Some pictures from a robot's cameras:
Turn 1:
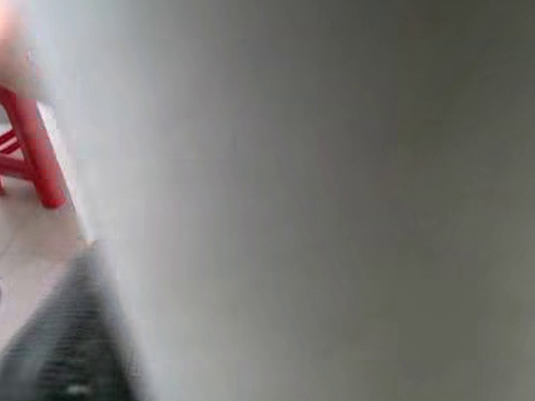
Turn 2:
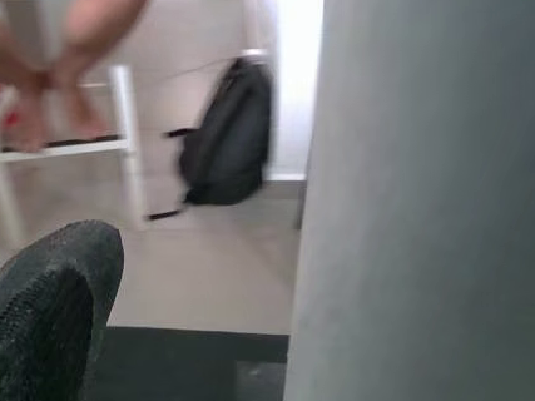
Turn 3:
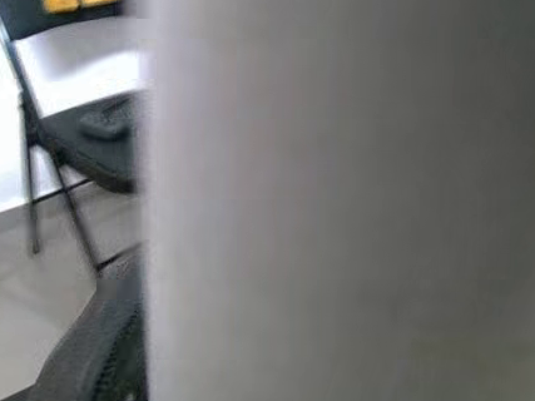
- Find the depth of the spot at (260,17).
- 1.6 inches.
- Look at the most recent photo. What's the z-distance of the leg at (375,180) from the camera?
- 1.7 inches.
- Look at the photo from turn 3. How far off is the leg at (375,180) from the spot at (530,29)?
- 0.6 inches.
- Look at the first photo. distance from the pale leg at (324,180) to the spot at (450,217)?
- 0.5 inches.
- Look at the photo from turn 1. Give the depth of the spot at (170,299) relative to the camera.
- 2.3 inches.
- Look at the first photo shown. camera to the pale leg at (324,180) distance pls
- 1.9 inches.
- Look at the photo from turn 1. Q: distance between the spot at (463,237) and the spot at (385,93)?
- 0.6 inches.
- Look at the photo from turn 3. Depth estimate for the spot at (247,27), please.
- 1.6 inches.
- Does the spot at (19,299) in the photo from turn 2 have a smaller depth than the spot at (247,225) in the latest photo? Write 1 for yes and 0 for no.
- 0
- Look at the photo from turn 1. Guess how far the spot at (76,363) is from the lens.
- 2.5 inches.
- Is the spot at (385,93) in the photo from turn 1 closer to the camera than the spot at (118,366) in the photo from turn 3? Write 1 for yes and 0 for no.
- 1
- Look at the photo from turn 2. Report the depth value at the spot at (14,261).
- 3.2 inches.
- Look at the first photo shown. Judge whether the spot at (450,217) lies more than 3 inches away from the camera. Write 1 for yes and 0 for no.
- 0
